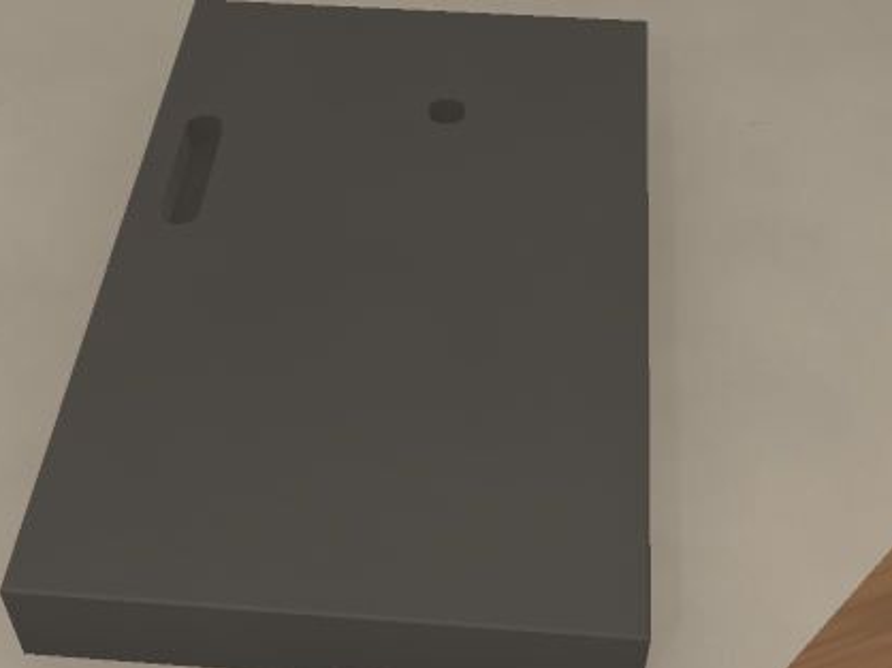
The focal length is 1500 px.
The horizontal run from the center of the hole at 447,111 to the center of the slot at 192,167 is 5 cm.
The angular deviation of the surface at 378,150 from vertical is 90 degrees.
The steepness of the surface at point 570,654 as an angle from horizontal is 90 degrees.
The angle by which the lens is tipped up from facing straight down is 43 degrees.
